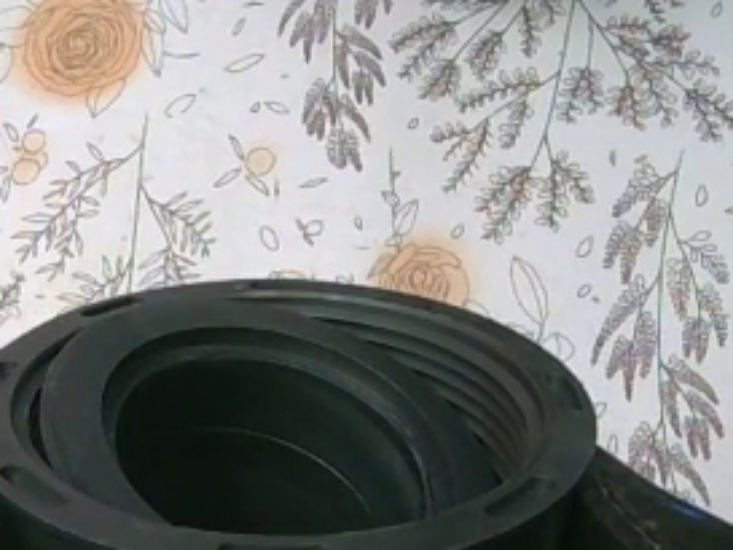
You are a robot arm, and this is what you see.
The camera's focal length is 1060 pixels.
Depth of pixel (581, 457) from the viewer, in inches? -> 4.5 in
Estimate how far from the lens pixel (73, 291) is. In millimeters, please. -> 321 mm
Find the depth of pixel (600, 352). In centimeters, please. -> 30.3 cm
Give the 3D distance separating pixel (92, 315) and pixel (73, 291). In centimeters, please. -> 19.0 cm
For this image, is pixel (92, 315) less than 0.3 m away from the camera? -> Yes
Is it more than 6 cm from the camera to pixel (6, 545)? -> Yes
